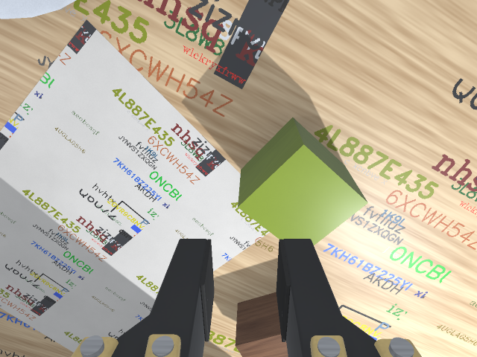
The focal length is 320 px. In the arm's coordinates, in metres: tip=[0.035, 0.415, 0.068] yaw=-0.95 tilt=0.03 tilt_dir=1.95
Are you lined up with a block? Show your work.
Block: pixel (298, 187)
Spot straight below the gripper: (249, 131)
Error right in the image ≈ 0.030 m
Error up in the image ≈ -0.017 m
Image right, in the arm's axes = (cos(yaw), sin(yaw)) = (cos(-0.95), sin(-0.95)) = (0.582, -0.813)
Image up, in the arm's axes = (-sin(yaw), cos(yaw)) = (0.813, 0.582)
Move = error right × image right + error up × image up = 0.030 × (0.582, -0.813) + (-0.017) × (0.813, 0.582) = (0.004, -0.034) m
Target = tip + move = (0.035, 0.415) + (0.004, -0.034) = (0.039, 0.381) m
Length of the move = √(0.004² + (-0.034)²) = 0.034 m
Lined up (within 0.02 m)? 0.034 ≥ 0.02, so no
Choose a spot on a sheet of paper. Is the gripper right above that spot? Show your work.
Sheet of paper: pixel (104, 196)
Spot straight below the gripper: (249, 131)
Error right in the image ≈ -0.123 m
Error up in the image ≈ -0.057 m
Image right, in the arm's axes = (cos(yaw), sin(yaw)) = (cos(-0.95), sin(-0.95)) = (0.582, -0.813)
Image up, in the arm's axes = (-sin(yaw), cos(yaw)) = (0.813, 0.582)
Move = error right × image right + error up × image up = -0.123 × (0.582, -0.813) + (-0.057) × (0.813, 0.582) = (-0.118, 0.067) m
Target = tip + move = (0.035, 0.415) + (-0.118, 0.067) = (-0.083, 0.482) m
Length of the move = √((-0.118)² + 0.067²) = 0.136 m
Lined up (within 0.02 m)? 0.136 ≥ 0.02, so no
